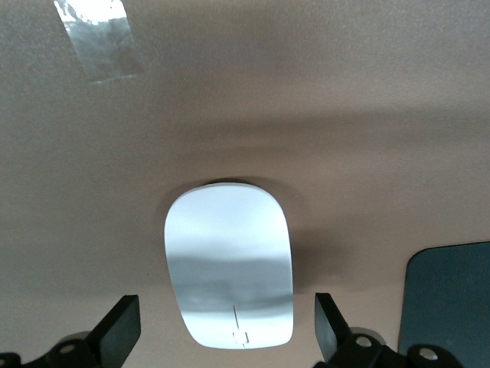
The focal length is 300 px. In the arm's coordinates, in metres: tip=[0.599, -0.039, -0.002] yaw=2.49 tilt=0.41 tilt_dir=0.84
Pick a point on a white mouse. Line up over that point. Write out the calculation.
White mouse: pixel (228, 248)
Spot straight below the gripper: (228, 299)
Error right in the image ≈ 0.002 m
Error up in the image ≈ 0.040 m
Image right, in the arm's axes = (cos(yaw), sin(yaw)) = (cos(2.49), sin(2.49)) = (-0.795, 0.606)
Image up, in the arm's axes = (-sin(yaw), cos(yaw)) = (-0.606, -0.795)
Move = error right · image right + error up · image up = 0.002 · (-0.795, 0.606) + 0.040 · (-0.606, -0.795) = (-0.026, -0.031) m
Goal = tip + move = (0.599, -0.039) + (-0.026, -0.031) = (0.573, -0.070) m
Length of the move = √((-0.026)² + (-0.031)²) = 0.040 m
Already lined up (within 0.02 m)? 0.040 ≥ 0.02, so no
